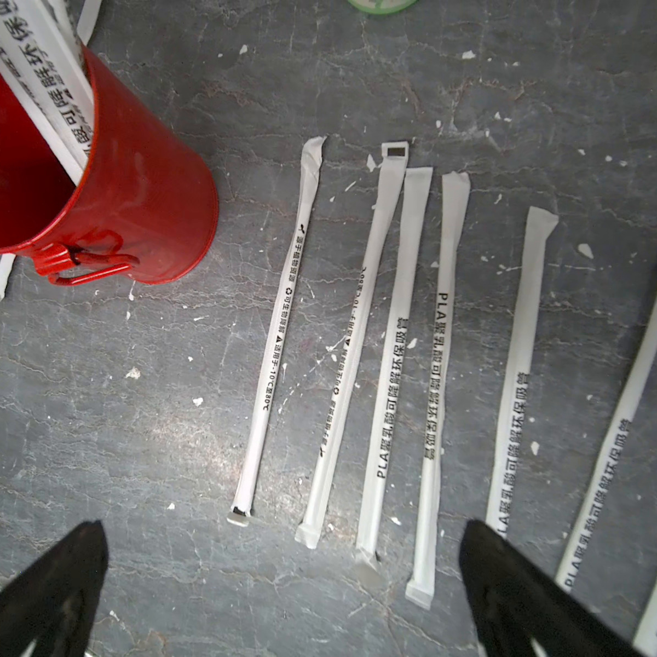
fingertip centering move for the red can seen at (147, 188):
6.6 centimeters left / 6.6 centimeters up
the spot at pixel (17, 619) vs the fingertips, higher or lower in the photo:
lower
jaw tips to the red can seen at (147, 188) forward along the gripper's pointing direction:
11.5 centimeters
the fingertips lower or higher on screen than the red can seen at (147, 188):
lower
